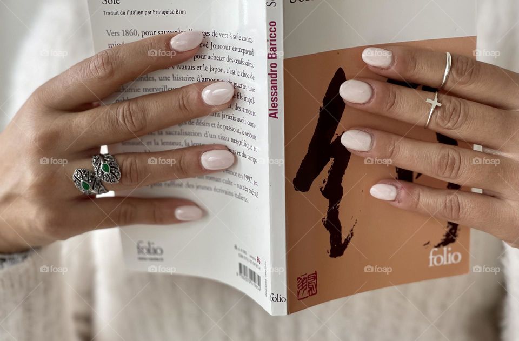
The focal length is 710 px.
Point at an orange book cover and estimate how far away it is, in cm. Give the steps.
Position in the image: (343, 184)
Endpoints: (330, 52), (371, 289)
Span in pixels = √((371 − 330)² + (289 − 52)²) = 241 px
True span ≈ 12.8 cm
Depth = focal length × true span / span in pixels = 710 × 12.8 / 241 = 37.7 cm
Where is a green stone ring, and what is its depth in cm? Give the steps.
Position in the image: (87, 182)
Endpoints: (74, 173), (105, 192)
Span in pixels = √((105 − 74)² + (192 − 173)²) = 36 px
True span ≈ 2.0 cm
Depth = focal length × true span / span in pixels = 710 × 2.0 / 36 = 39.4 cm
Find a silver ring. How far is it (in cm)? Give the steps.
Position in the image: (446, 69)
Endpoints: (442, 88), (450, 52)
Span in pixels = √((450 − 442)² + (88 − 52)²) = 37 px
True span ≈ 1.9 cm
Depth = focal length × true span / span in pixels = 710 × 1.9 / 37 = 36.5 cm
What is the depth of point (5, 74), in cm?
46.8
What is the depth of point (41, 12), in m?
0.458
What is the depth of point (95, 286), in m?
0.492
